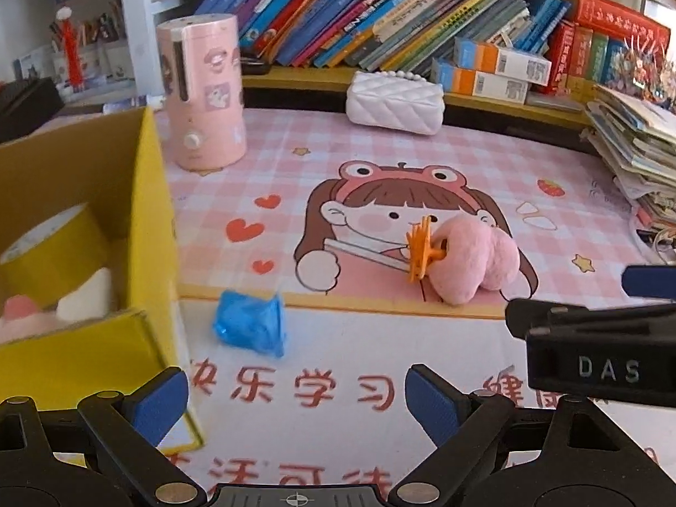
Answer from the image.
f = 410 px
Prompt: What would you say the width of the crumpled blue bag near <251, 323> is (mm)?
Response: About 45 mm, judging by the image.

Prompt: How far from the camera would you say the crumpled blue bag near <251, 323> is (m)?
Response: 0.250 m.

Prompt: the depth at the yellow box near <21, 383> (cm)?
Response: About 13.5 cm from the camera.

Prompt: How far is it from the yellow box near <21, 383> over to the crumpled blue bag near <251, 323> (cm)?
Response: About 14.2 cm apart.

